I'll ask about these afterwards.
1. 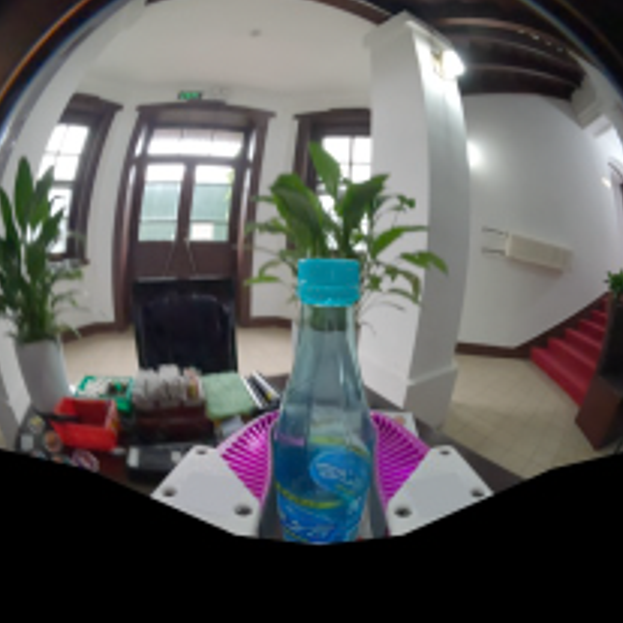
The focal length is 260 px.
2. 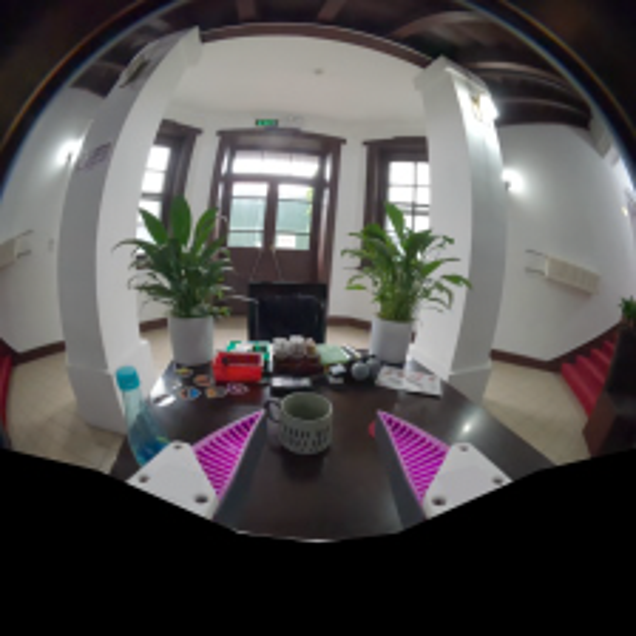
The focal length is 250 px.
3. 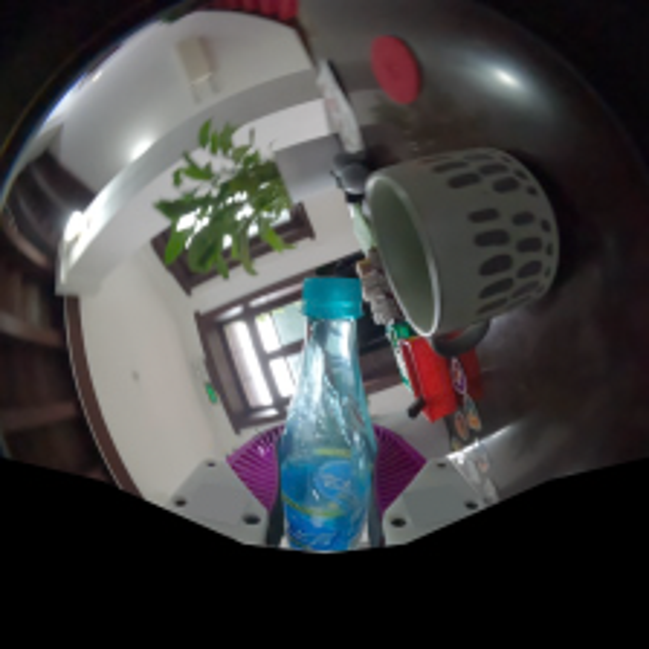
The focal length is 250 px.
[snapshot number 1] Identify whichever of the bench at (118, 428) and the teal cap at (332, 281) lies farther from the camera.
bench
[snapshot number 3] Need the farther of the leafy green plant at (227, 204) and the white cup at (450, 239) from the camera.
leafy green plant
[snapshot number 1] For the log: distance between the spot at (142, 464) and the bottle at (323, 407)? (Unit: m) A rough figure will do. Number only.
0.4
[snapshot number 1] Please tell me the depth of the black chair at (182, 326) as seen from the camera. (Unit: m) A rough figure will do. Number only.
0.8
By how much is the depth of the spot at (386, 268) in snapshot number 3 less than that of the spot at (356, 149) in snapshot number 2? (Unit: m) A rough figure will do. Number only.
3.0
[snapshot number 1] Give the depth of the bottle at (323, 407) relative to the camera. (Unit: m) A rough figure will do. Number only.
0.1
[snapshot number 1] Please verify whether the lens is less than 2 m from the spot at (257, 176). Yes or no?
No
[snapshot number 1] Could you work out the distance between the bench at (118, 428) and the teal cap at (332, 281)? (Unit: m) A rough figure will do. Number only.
0.5
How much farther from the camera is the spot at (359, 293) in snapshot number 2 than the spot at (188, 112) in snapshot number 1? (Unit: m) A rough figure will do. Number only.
1.5
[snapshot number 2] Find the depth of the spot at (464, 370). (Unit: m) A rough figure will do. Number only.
1.4
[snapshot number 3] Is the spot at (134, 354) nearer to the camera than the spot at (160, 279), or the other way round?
spot at (134, 354)
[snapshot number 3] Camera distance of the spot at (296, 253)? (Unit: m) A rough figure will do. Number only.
3.4
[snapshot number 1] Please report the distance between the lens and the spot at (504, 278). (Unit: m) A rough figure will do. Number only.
2.5
